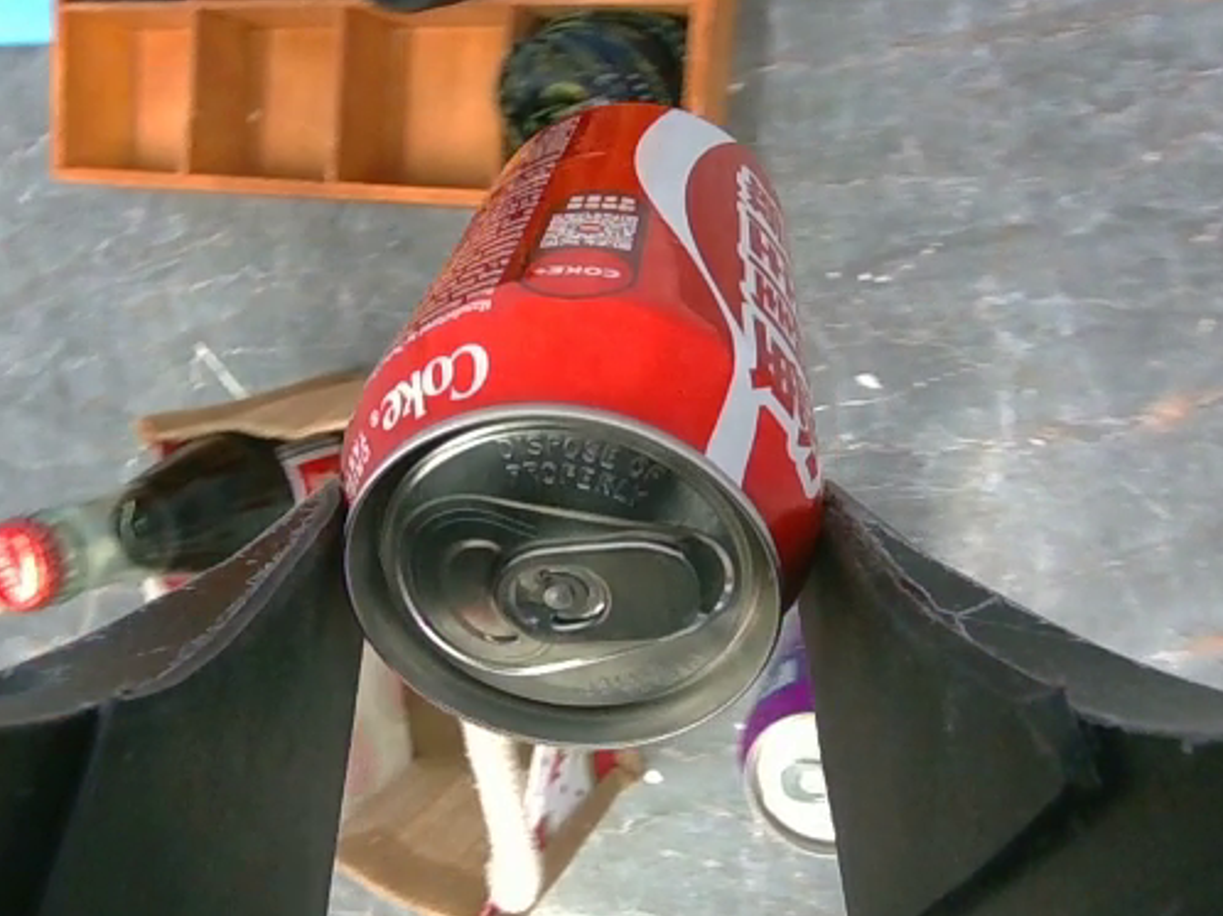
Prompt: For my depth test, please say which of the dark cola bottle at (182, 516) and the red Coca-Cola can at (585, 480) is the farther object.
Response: the dark cola bottle

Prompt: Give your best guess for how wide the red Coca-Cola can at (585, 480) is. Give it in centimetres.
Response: 5.8 centimetres

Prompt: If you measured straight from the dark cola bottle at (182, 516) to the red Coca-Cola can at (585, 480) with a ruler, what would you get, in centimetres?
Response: 26.0 centimetres

